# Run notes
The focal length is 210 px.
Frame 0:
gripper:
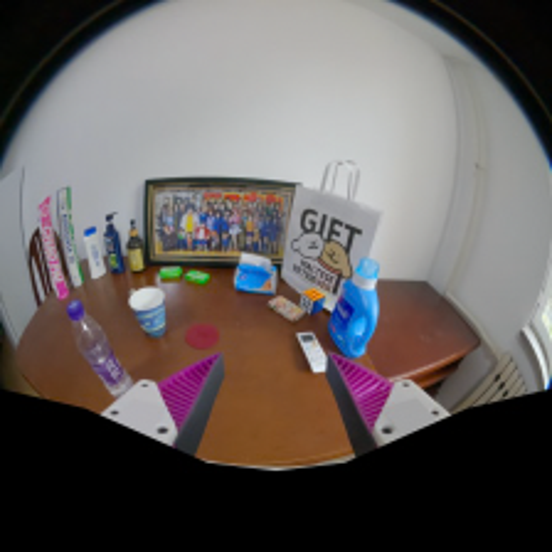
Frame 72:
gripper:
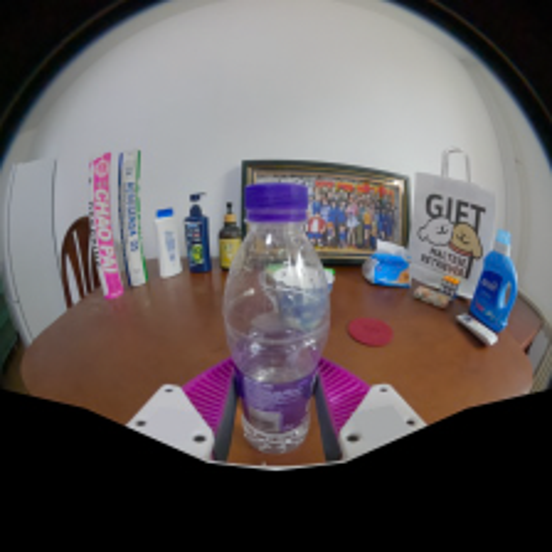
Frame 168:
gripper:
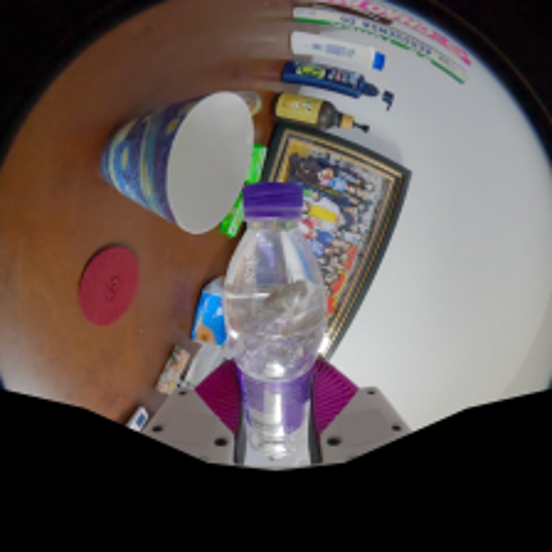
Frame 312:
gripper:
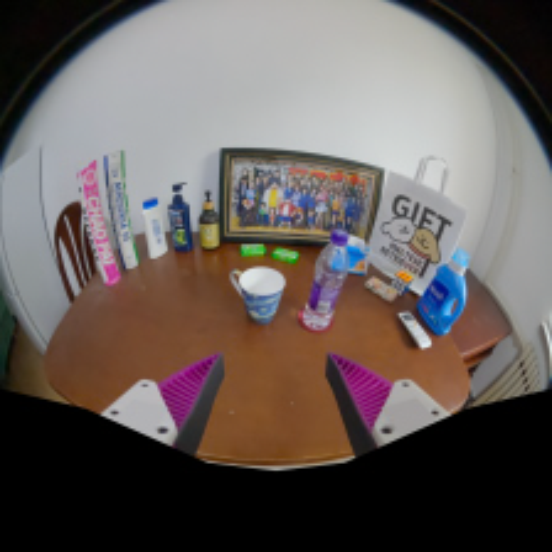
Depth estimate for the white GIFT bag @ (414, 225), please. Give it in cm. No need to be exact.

57

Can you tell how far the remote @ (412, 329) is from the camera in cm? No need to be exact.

47

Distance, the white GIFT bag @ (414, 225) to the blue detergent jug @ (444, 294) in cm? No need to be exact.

24

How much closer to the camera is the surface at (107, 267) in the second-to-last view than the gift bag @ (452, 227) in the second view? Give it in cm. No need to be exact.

30

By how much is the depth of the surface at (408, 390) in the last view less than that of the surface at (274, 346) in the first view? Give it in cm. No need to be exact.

44

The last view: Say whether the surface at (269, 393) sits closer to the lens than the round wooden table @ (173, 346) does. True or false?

true

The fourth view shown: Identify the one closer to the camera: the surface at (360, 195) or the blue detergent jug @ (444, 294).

blue detergent jug @ (444, 294)

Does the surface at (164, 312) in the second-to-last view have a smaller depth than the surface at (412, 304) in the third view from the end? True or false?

true

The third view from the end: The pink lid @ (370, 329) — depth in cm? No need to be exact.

37

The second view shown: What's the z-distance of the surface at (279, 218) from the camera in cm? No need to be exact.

9

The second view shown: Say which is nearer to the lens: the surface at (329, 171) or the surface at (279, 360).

surface at (279, 360)

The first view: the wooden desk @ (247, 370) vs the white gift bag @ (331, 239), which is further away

white gift bag

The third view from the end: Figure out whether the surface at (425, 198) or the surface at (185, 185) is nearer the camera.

surface at (425, 198)

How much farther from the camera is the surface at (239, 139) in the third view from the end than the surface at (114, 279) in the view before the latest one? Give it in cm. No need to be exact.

47

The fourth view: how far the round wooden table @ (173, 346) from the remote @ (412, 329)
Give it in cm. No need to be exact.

58

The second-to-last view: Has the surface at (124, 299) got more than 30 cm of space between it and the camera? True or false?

false

